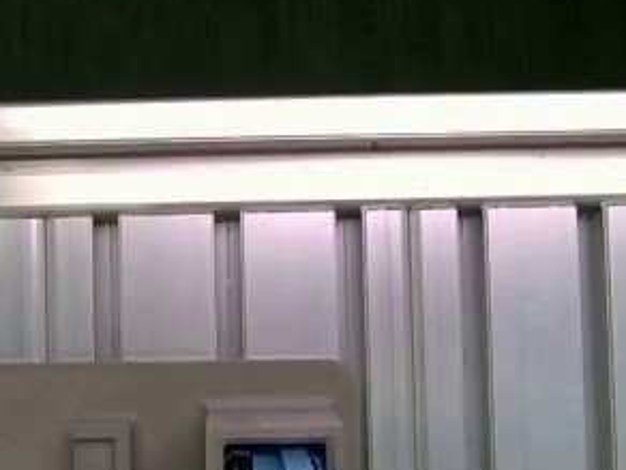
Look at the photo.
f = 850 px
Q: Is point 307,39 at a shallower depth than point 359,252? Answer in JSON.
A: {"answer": false}
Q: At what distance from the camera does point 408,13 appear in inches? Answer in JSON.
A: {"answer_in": 43.0}
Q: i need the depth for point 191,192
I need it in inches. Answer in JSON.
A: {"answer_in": 10.8}
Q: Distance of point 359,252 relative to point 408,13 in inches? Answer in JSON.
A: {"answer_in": 34.1}
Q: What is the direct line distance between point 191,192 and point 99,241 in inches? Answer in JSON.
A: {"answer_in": 1.3}
